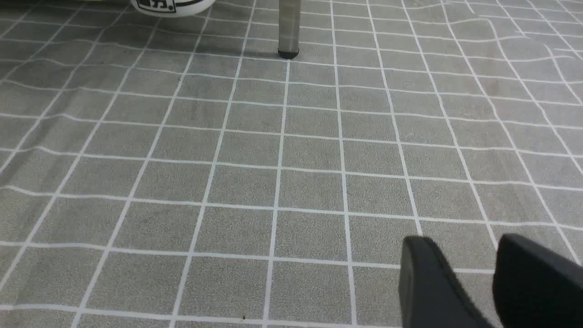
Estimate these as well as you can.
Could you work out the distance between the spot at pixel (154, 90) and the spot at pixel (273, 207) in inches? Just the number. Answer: 6.7
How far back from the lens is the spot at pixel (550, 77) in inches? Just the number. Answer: 17.7
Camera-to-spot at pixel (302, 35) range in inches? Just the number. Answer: 18.5
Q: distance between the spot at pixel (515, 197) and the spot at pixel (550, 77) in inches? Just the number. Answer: 8.5
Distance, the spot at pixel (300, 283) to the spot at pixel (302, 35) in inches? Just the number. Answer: 12.4
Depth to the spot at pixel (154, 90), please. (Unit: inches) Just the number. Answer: 14.5
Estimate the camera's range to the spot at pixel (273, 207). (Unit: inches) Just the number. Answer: 11.1
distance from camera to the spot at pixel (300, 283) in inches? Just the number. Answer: 9.6
